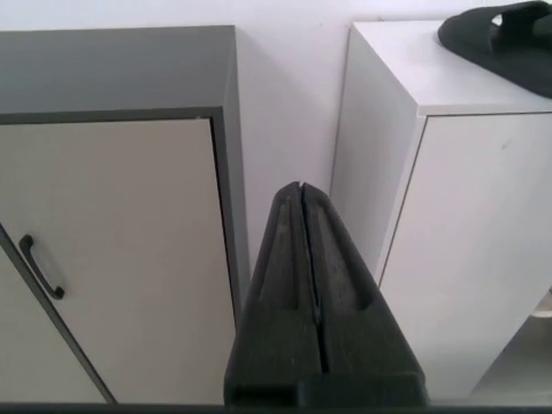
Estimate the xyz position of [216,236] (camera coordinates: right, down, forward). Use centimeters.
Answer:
(-7.5, 3.7, 47.6)

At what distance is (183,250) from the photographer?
484mm

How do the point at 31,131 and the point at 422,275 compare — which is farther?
the point at 422,275

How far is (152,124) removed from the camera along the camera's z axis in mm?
383

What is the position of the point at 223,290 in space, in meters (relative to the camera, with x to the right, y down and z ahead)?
(-0.075, 0.119, 0.534)

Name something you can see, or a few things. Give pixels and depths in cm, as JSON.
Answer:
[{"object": "white cabinet", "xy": [478, 197], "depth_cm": 45.9}]

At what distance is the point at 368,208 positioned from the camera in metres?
0.56

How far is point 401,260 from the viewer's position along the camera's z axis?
0.52m

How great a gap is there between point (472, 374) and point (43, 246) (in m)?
0.79

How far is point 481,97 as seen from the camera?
1.351 feet

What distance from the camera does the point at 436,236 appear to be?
0.49m

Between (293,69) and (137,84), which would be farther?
(293,69)

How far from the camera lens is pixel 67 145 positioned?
391mm

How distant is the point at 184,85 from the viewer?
0.43 meters

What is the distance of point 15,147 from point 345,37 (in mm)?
510

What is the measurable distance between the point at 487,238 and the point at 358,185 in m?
0.20

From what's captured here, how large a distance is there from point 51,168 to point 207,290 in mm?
253
